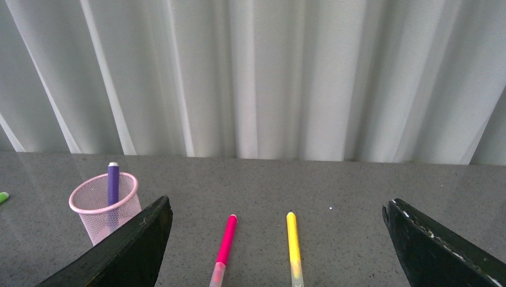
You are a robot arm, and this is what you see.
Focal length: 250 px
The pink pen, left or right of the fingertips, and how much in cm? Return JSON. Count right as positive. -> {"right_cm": -5.6}
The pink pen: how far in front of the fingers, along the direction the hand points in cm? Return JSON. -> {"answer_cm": 14.6}
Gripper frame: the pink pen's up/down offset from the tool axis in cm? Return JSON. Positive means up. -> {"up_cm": -26.1}
